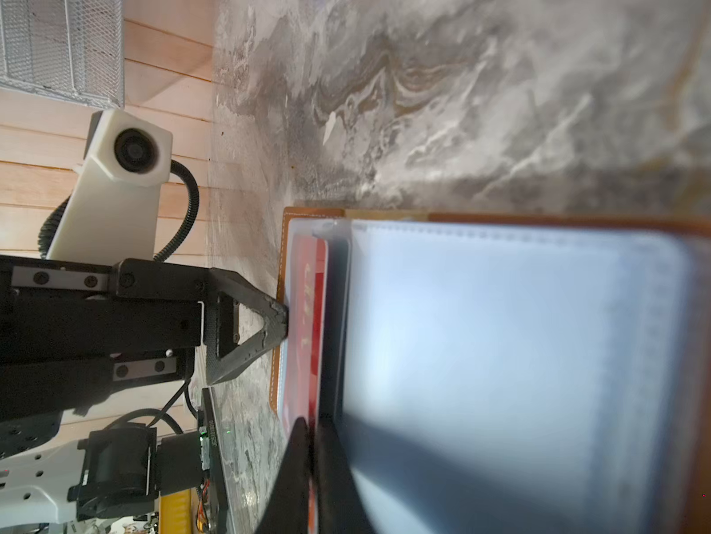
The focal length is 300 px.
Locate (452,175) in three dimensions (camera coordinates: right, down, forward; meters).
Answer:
(0.022, -0.020, 0.073)

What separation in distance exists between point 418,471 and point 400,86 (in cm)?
9.6

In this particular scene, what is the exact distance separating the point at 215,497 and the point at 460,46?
43.0 centimetres

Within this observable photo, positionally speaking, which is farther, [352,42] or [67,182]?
[67,182]

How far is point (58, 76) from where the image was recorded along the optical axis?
0.344 m

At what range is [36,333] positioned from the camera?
4.55 inches

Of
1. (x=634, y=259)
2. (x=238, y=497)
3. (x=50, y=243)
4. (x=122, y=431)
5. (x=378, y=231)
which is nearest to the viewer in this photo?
(x=634, y=259)

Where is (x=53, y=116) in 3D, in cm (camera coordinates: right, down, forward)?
(-50.3, -23.6, 42.5)

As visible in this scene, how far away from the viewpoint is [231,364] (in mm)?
156

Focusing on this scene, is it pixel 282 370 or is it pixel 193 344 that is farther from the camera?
pixel 193 344

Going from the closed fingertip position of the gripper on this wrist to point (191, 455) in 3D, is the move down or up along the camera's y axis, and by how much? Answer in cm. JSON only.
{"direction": "down", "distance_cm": 17.5}

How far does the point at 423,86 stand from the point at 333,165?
0.048m

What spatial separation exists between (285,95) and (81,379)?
6.73 inches

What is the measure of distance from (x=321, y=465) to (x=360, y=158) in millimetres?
87

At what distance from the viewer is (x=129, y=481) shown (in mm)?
296

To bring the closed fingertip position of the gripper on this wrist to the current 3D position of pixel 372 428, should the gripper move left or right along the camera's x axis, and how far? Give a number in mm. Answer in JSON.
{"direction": "right", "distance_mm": 20}

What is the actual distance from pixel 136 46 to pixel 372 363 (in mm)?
651

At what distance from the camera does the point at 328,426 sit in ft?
0.283

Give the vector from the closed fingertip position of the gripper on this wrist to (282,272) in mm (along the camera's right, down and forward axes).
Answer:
(-23, -47, 55)

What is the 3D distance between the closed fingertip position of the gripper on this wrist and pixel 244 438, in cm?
19.0

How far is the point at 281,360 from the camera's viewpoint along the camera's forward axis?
5.89 inches

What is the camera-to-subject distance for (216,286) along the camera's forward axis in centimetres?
17.2

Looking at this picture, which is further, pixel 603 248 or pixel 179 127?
pixel 179 127

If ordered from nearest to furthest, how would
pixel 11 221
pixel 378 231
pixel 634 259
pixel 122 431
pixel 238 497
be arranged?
1. pixel 634 259
2. pixel 378 231
3. pixel 238 497
4. pixel 122 431
5. pixel 11 221

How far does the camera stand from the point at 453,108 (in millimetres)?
73

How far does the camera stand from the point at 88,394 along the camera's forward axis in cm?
12.3

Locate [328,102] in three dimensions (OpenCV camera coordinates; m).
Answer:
(-0.012, -0.065, 0.124)
